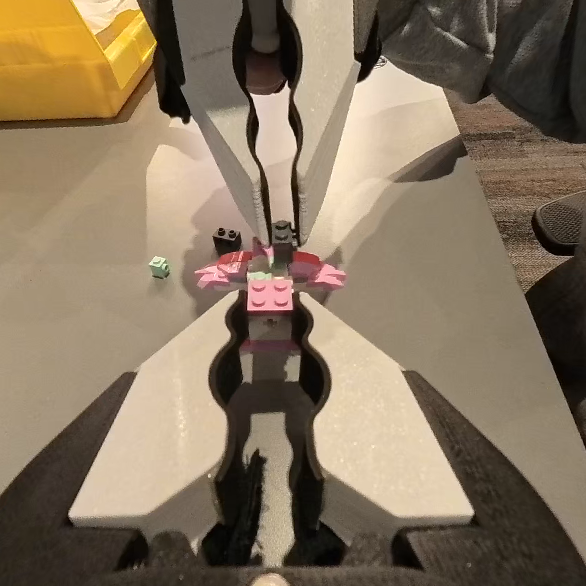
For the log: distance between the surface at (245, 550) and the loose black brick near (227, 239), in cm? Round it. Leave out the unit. 18
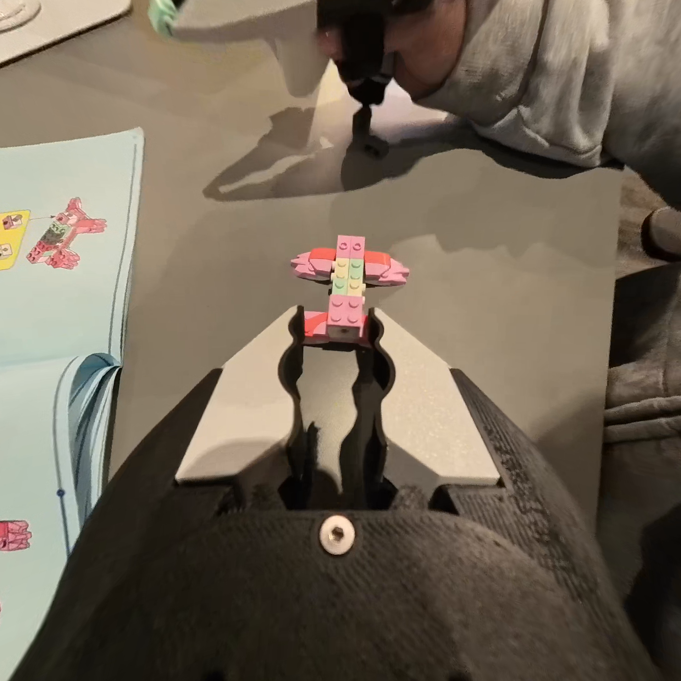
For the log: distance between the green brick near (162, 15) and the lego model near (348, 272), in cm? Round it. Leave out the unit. 13
